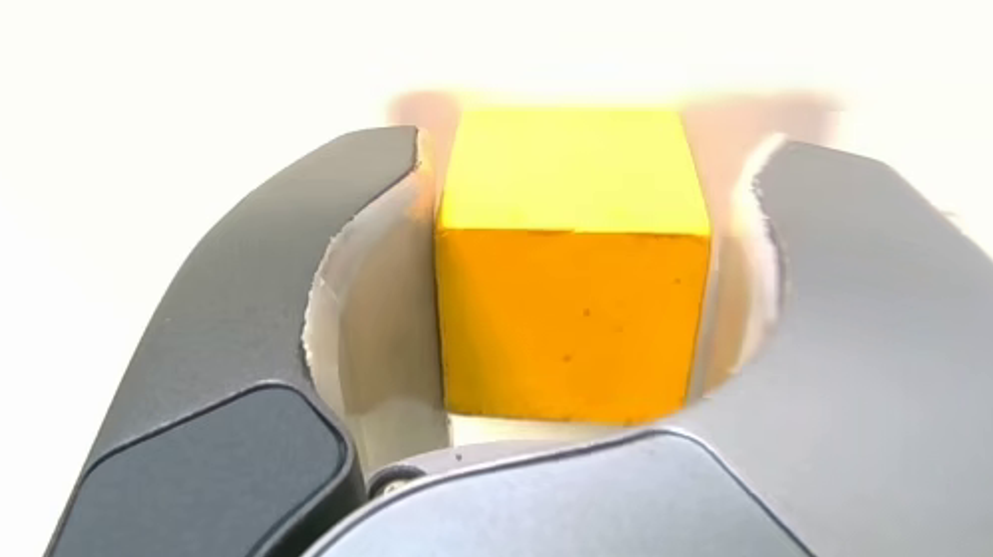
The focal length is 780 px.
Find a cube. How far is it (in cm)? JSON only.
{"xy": [572, 269], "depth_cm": 10.6}
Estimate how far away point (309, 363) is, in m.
0.076
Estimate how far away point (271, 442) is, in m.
0.068
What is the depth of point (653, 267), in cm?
10.4
